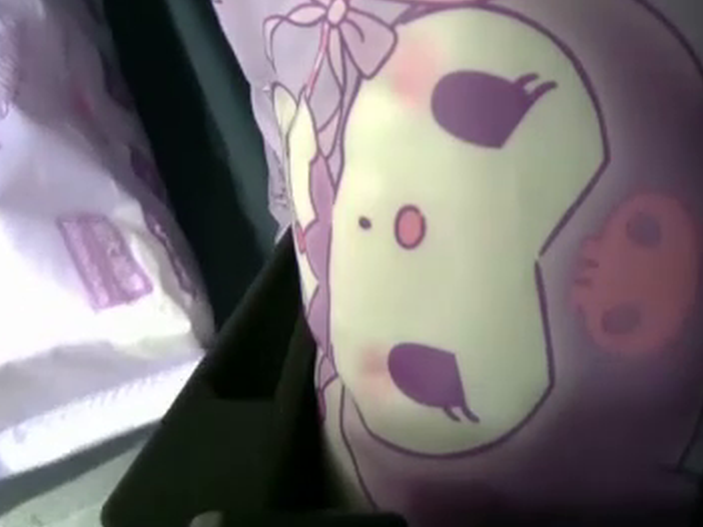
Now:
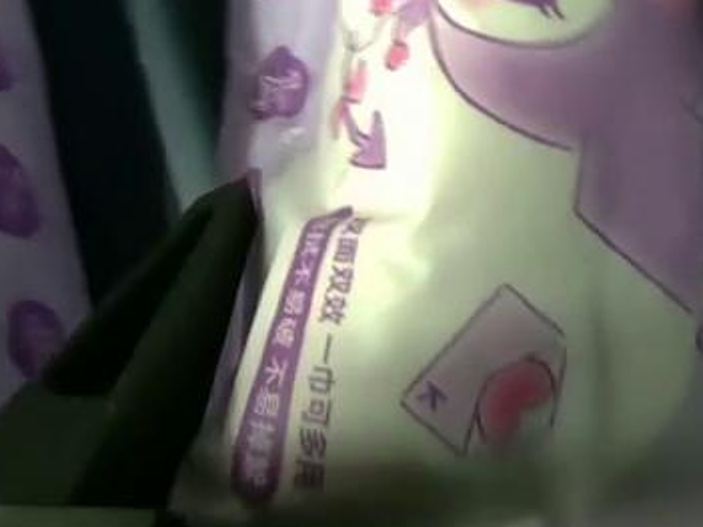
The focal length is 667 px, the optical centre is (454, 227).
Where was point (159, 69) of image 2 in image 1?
[191, 33]
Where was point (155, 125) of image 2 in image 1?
[193, 73]
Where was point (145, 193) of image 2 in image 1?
[191, 122]
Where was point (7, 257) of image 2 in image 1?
[120, 116]
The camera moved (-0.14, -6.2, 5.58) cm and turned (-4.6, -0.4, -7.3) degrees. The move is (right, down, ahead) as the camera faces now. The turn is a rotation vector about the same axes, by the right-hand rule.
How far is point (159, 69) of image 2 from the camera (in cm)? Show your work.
Match in image 1: (191, 33)
Lens distortion: small
Without the rotation = (191, 33) rotated by (4.6, 0.4, 7.3) degrees = (220, -59)
Disparity in y = -59 − 69 = -128 px
Pixels from centre = -59 − 227 = -286 px
Depth = (focal length × move down − pixels from centre × move ahead) / disparity = (667 × (-6.2) − (-286) × 5.58) / (-128) = (-4135.4 − (-1595.88)) / (-128) = -2539.52 / (-128) = 19.8 cm
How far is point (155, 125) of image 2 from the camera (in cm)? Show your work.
Match in image 1: (193, 73)
Lens distortion: small
Without the rotation = (193, 73) rotated by (4.6, 0.4, 7.3) degrees = (218, -17)
Disparity in y = -17 − 125 = -142 px
Pixels from centre = -17 − 227 = -244 px
Depth = (focal length × move down − pixels from centre × move ahead) / disparity = (667 × (-6.2) − (-244) × 5.58) / (-142) = (-4135.4 − (-1361.52)) / (-142) = -2773.88 / (-142) = 19.5 cm
